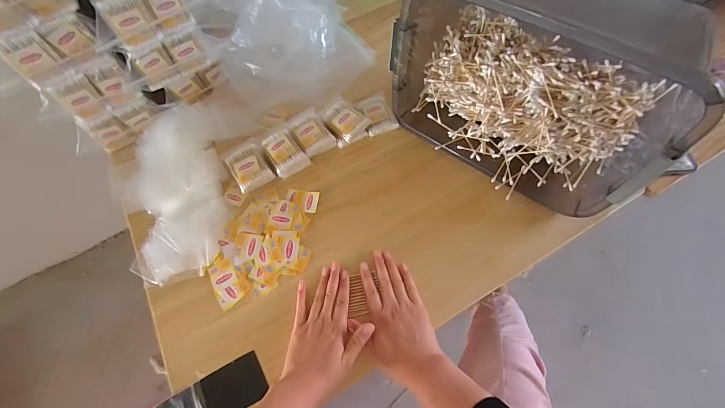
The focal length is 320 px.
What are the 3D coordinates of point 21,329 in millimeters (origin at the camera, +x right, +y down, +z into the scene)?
(-1012, 373, 939)

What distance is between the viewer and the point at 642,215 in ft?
4.20

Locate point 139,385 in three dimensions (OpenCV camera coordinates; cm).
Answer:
(-66.2, 53.8, 93.9)

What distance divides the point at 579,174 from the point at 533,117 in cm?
12.0

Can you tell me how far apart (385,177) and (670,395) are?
1.23 meters

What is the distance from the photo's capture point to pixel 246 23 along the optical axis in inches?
23.07

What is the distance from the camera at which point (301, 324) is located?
444 millimetres

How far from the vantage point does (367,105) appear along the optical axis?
605 mm

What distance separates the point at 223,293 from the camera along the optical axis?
48.6 cm

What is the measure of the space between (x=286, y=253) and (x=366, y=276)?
0.13 meters

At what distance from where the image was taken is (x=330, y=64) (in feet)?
2.14

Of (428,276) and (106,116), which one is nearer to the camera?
(428,276)

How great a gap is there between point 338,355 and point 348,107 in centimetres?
42.3

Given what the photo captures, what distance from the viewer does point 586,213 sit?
0.47 metres

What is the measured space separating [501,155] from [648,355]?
1087 millimetres

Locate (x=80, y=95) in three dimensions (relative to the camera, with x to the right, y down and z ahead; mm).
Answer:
(-463, -178, 521)

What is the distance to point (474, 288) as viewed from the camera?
471 mm

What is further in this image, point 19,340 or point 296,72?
point 19,340

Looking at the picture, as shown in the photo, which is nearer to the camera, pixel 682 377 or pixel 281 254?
pixel 281 254

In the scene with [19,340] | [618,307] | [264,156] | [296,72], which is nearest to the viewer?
[264,156]

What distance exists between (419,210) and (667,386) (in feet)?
3.81

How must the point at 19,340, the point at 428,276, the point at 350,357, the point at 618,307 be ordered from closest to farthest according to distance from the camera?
the point at 350,357 < the point at 428,276 < the point at 19,340 < the point at 618,307

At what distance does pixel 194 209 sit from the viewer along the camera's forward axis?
52.4cm
